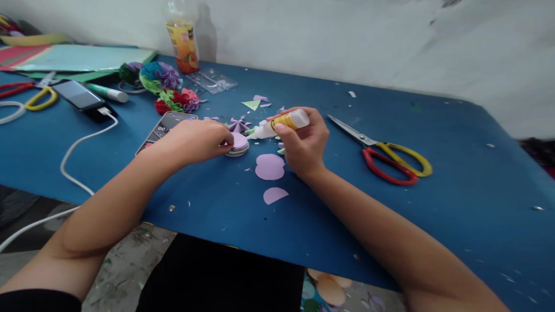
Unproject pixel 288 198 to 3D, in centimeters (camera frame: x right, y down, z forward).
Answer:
(1.6, 9.5, 27.1)

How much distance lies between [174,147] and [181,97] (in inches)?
9.08

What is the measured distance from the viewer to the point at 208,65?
0.45 metres

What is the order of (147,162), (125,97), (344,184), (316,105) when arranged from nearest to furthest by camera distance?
(147,162) → (344,184) → (125,97) → (316,105)

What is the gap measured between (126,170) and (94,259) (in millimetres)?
160

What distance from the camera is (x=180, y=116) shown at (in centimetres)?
28.5

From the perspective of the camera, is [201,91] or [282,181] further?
[201,91]

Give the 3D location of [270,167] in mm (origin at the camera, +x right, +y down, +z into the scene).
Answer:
(-14, 29, 292)

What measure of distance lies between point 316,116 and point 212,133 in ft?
0.44

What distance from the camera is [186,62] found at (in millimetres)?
371

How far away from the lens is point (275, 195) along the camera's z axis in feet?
0.87

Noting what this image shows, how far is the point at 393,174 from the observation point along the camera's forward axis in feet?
1.21

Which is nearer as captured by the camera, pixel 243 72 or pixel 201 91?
pixel 201 91

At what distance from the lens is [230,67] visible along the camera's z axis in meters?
0.47

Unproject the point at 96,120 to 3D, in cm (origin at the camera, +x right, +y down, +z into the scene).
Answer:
(-35.1, -9.8, 21.4)

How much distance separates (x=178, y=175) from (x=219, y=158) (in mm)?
87

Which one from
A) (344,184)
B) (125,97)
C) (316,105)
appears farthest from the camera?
(316,105)

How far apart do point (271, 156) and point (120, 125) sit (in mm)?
333

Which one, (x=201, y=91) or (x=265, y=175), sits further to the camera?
(x=201, y=91)

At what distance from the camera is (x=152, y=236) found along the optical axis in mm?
701

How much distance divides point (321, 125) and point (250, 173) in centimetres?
14.5

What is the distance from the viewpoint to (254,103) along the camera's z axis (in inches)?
15.20

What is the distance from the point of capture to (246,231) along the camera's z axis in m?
0.21
